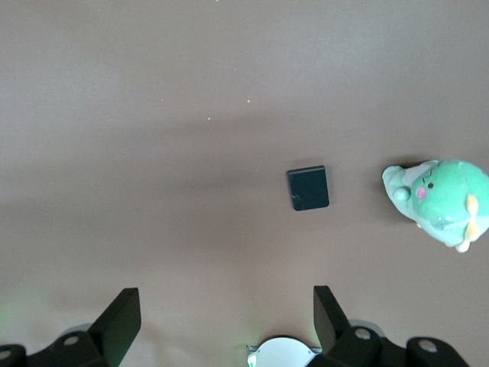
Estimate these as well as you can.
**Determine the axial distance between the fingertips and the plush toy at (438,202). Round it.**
Around 24 centimetres.

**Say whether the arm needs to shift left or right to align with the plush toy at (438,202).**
Right.

